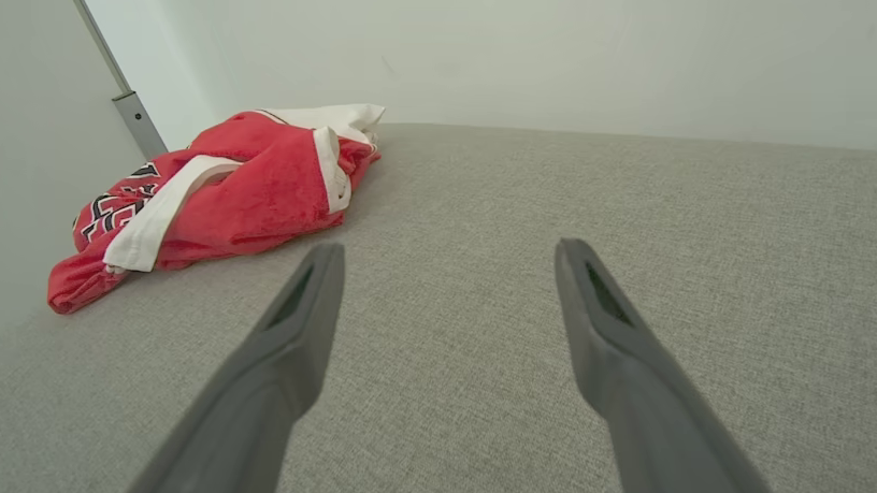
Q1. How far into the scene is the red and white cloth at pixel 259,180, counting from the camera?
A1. roughly 334 mm

